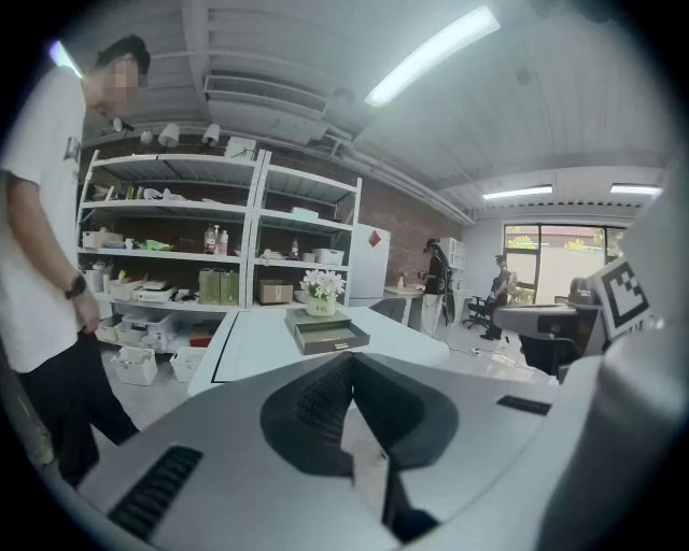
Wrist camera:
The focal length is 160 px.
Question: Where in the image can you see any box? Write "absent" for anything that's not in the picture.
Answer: column 326, row 334

